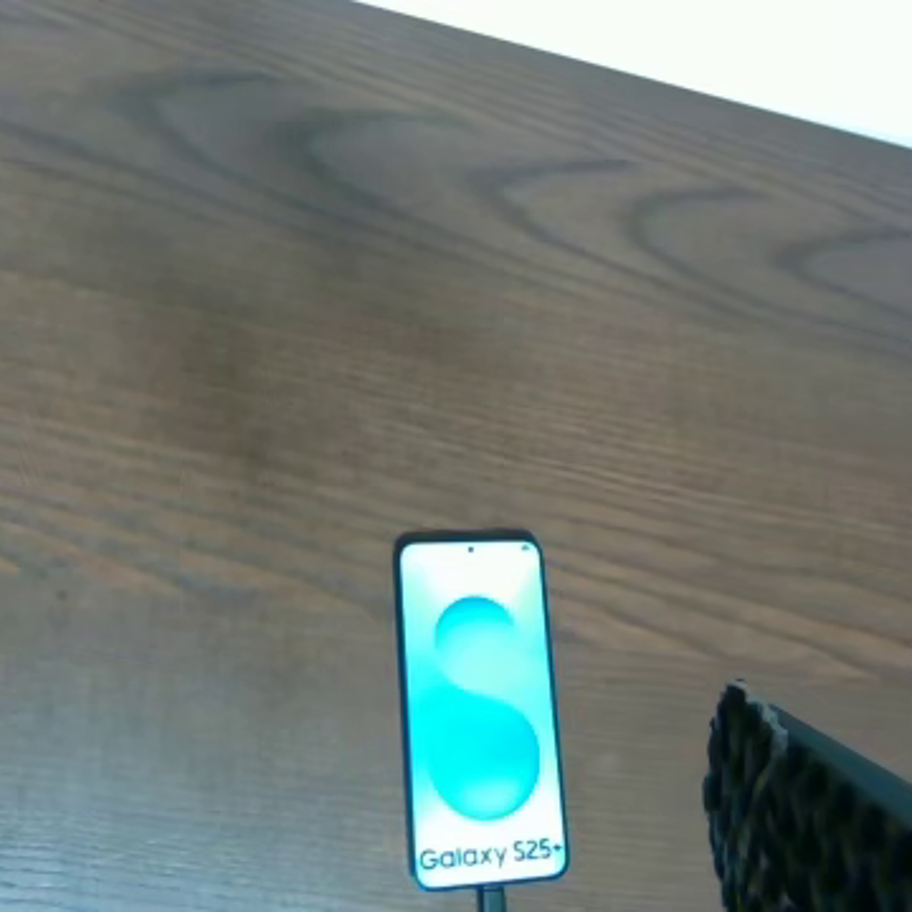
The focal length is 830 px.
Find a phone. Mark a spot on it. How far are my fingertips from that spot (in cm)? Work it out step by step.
Where the fingertips would meet: pixel (340, 747), depth ≈ 9.5 cm
Phone: pixel (485, 799), depth ≈ 37.9 cm
Forward = object depth − fingertip depth = 37.9 − 9.5 = 28.4 cm
Right of the fingertips ≈ 6.4 cm
Down from the fingertips ≈ 12.4 cm
Straight-line distance = √(forward² + right² + down²) = √(28.4² + 6.4² + 12.4²) = 31.6 cm
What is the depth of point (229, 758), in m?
0.37
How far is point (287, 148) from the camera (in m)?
0.45
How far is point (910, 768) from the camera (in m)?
0.44
